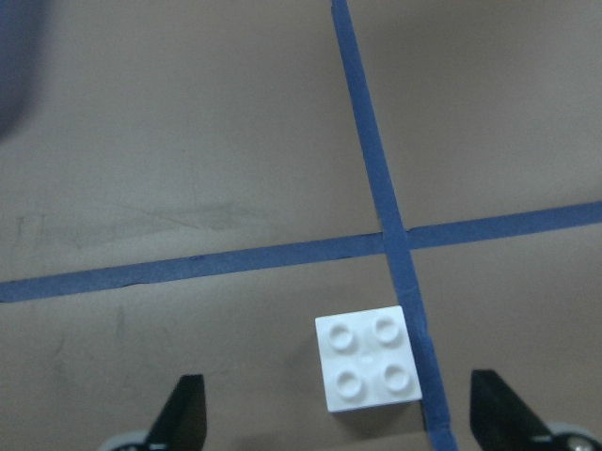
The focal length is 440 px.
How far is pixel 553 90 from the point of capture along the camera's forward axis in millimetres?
220

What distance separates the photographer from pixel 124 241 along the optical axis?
0.199 m

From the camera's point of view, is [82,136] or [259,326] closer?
[259,326]

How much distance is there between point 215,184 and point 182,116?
4.7cm

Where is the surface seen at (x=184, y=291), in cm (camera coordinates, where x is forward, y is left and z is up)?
(18.7, 5.1, -2.8)

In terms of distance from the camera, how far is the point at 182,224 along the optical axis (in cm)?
20.1

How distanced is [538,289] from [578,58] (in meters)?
0.133

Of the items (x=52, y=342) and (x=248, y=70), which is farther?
(x=248, y=70)

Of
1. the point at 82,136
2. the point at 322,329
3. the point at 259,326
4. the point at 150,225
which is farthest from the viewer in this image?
the point at 82,136

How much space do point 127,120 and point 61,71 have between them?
58mm

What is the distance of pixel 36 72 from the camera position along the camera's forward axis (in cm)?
24.8

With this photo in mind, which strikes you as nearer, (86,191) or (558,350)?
(558,350)

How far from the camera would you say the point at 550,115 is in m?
0.214

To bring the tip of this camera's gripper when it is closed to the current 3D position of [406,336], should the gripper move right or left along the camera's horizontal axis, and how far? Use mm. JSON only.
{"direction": "right", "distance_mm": 25}

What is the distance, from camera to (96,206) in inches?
8.20

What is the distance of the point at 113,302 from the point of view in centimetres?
18.7

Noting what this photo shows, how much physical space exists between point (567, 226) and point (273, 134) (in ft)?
0.461

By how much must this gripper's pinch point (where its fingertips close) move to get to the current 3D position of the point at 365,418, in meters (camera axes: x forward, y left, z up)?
(0.002, -0.011, -0.014)

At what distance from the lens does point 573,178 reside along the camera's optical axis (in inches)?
7.81

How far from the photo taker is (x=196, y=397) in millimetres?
135

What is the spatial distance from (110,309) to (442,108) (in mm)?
182

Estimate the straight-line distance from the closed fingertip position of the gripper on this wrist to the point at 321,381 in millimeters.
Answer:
10

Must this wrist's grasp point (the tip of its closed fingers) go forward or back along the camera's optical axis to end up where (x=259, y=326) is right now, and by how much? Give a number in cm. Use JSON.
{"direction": "forward", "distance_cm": 1.9}

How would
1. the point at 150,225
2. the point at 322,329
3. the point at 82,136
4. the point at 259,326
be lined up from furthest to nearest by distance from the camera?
the point at 82,136 > the point at 150,225 > the point at 259,326 > the point at 322,329

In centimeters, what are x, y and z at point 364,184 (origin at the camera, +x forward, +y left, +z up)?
(20.4, -2.9, 1.9)

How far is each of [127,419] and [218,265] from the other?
69mm

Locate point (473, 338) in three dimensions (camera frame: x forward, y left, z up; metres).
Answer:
(0.172, -0.067, -0.044)
